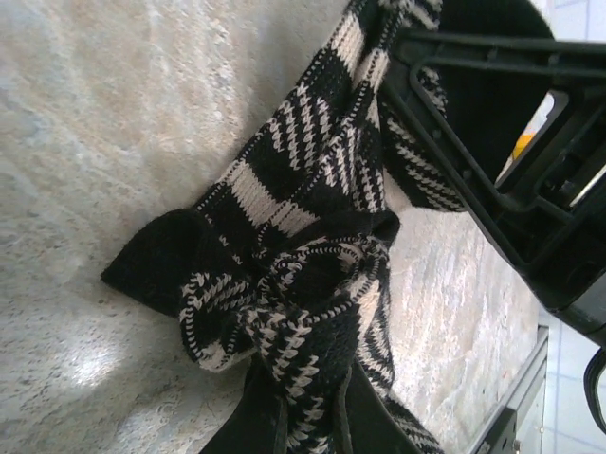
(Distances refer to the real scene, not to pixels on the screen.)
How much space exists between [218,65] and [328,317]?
0.245 feet

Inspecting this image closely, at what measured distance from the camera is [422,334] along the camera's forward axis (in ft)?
0.68

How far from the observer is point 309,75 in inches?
3.73

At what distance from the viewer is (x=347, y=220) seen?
0.342 feet

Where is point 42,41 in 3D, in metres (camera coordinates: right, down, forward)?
(-0.050, -0.036, 0.071)

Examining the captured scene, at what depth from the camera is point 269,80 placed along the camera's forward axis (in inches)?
4.50

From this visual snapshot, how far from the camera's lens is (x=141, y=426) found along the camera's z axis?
0.296ft

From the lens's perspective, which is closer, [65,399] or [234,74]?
[65,399]

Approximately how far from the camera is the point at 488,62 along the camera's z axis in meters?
0.10

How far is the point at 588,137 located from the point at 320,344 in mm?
93

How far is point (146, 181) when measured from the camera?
0.09 meters

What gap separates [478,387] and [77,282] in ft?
1.01

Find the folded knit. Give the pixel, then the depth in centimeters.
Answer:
[295, 314], 6.6 centimeters

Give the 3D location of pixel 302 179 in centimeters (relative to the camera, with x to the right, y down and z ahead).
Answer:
(0.0, -1.4, 10.7)

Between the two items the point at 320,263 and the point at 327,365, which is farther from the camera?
the point at 320,263

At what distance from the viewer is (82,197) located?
0.08 meters

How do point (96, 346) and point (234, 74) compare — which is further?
point (234, 74)

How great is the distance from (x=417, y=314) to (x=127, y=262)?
0.16 m
